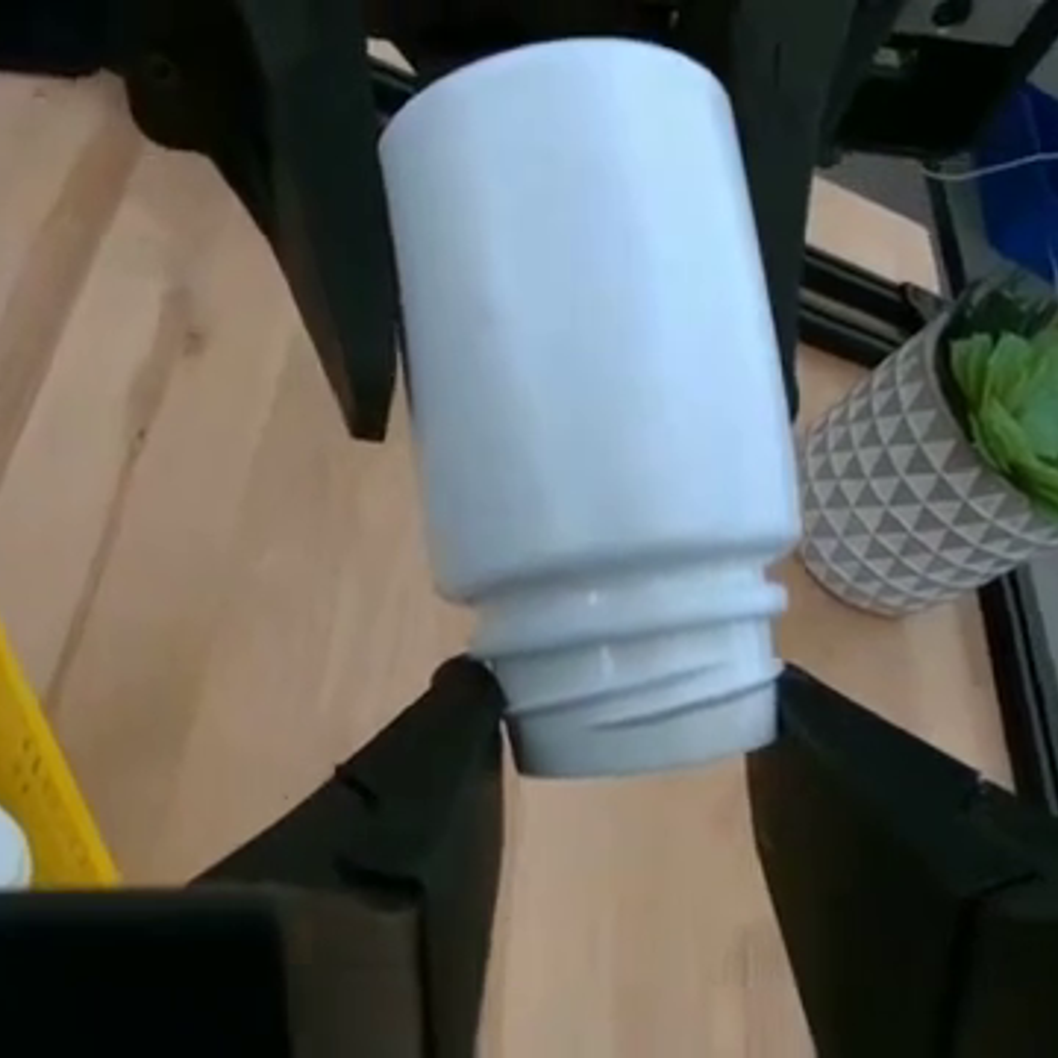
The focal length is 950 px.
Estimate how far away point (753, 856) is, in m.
0.44
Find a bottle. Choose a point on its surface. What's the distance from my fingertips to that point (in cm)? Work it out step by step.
Where the fingertips would meet: pixel (621, 699), depth ≈ 10.9 cm
Bottle: pixel (592, 339), depth ≈ 8.9 cm
Forward = object depth - fingertip depth = 8.9 - 10.9 = -2.0 cm
Right of the fingertips ≈ -0.5 cm
Down from the fingertips ≈ -3.7 cm
Total distance = √(forward² + right² + down²) = √((-2.0)² + (-0.5)² + (-3.7)²) = 4.2 cm
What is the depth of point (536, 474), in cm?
8.6
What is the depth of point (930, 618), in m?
0.56
